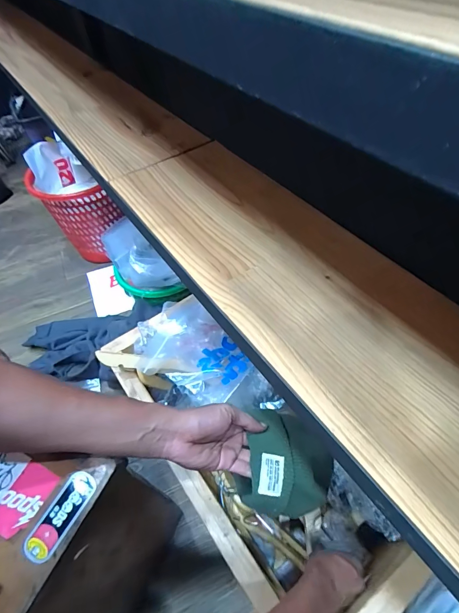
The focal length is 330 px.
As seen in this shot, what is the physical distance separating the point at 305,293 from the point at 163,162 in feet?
1.077

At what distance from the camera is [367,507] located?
1.695 feet

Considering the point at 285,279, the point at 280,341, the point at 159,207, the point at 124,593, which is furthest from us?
the point at 124,593

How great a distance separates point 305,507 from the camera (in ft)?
1.354

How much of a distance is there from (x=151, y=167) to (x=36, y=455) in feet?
1.400

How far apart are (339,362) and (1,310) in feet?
4.286

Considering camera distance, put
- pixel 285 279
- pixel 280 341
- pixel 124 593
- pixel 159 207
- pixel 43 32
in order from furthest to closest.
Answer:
1. pixel 43 32
2. pixel 124 593
3. pixel 159 207
4. pixel 285 279
5. pixel 280 341

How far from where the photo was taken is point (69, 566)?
371mm

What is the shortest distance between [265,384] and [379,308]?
334mm

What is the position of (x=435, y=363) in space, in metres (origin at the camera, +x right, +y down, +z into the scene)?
(0.179, 0.050, 0.283)

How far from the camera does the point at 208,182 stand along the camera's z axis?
487 millimetres

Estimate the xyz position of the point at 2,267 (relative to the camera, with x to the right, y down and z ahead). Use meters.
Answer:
(-0.903, -0.153, 1.339)

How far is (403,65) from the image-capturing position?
8.7 centimetres

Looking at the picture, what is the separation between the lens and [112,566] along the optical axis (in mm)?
474

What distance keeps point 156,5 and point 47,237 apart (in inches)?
55.43

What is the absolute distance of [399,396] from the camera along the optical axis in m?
0.267

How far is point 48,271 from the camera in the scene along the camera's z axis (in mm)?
1291

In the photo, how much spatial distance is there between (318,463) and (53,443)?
0.320 meters

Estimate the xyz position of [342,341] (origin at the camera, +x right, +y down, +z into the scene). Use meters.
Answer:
(0.105, 0.033, 0.304)

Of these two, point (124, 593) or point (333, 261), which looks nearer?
point (333, 261)

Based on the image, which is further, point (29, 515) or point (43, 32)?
point (43, 32)

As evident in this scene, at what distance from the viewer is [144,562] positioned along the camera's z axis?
60.5 centimetres

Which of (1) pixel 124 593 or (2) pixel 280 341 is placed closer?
(2) pixel 280 341
